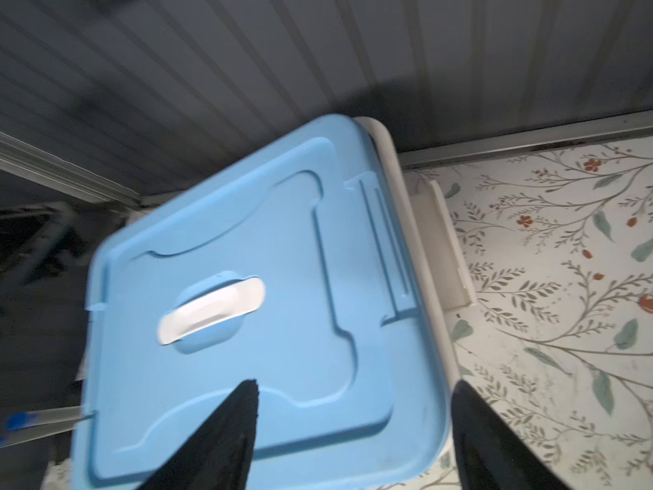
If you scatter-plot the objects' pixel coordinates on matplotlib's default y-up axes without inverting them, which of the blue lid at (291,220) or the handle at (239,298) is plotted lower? the blue lid
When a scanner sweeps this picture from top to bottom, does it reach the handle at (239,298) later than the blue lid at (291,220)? yes
